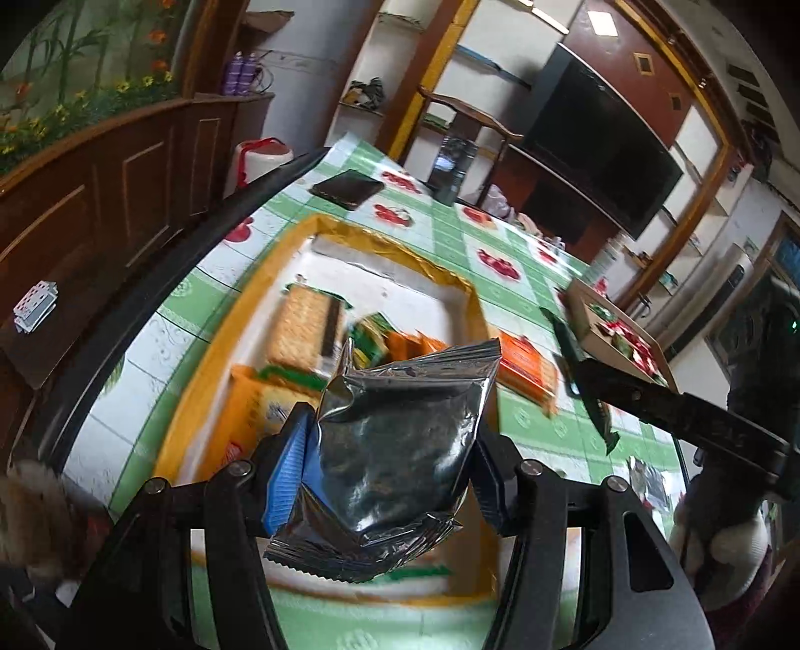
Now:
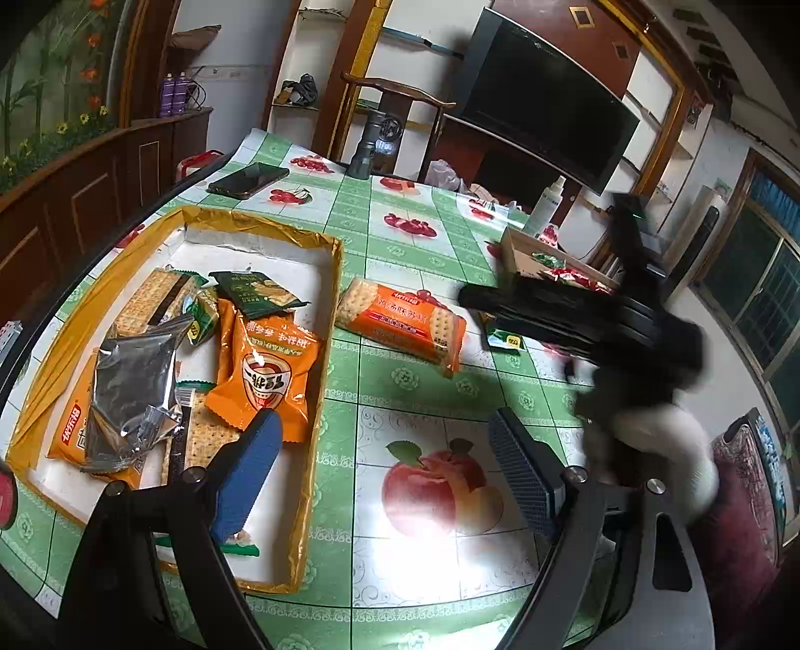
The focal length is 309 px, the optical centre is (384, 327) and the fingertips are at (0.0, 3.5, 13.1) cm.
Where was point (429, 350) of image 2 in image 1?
[537, 394]
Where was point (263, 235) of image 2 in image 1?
[398, 263]
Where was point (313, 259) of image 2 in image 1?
[441, 295]
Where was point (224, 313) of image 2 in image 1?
[398, 348]
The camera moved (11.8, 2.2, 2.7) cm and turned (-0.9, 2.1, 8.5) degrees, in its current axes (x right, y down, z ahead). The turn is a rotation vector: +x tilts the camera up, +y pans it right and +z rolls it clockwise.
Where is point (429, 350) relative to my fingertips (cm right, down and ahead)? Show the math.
In image 1: (537, 394)
Lens distortion: too large to triangulate
Depth ≈ 26.3 cm
Right of the camera = (x - centre x) · depth / focal length = (429 - 384) · 26.3 / 309 = 3.8 cm
Down from the camera = (y - centre y) · depth / focal length = (350 - 327) · 26.3 / 309 = 2.0 cm
Offset = (right, down, depth) - fingertips = (3.8, 2.0, 26.3) - (0.0, 3.5, 13.1) = (3.8, -1.5, 13.2) cm
Would the fingertips close on that exact spot? no
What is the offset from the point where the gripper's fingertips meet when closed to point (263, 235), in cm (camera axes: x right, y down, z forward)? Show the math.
In image 1: (398, 263)
Lens distortion: too large to triangulate
Depth ≈ 29.2 cm
Right of the camera ≈ -12.6 cm
Down from the camera ≈ -9.5 cm
Offset = (right, down, depth) - fingertips = (-12.6, -9.5, 29.2) - (0.0, 3.5, 13.1) = (-12.6, -13.0, 16.1) cm
Would the fingertips close on that exact spot? no
